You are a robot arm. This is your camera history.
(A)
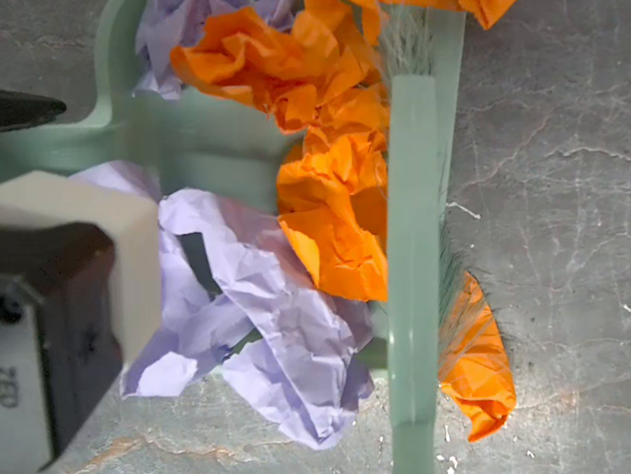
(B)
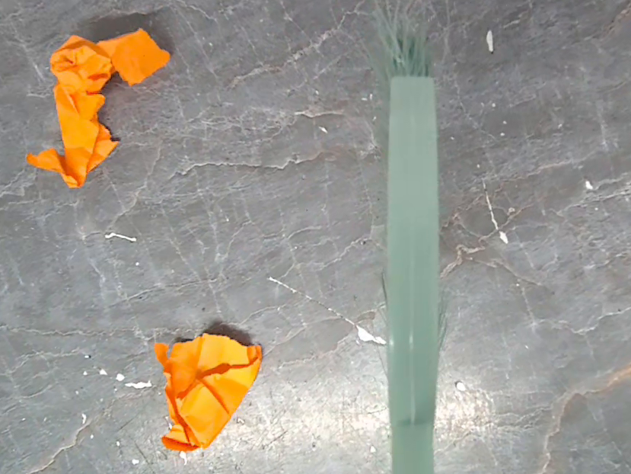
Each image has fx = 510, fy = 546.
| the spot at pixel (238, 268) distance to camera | 274 mm. |
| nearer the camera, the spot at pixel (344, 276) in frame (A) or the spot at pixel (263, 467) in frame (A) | The spot at pixel (344, 276) in frame (A). |
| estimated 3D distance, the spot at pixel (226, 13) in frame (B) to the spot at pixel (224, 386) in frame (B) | 173 mm. |
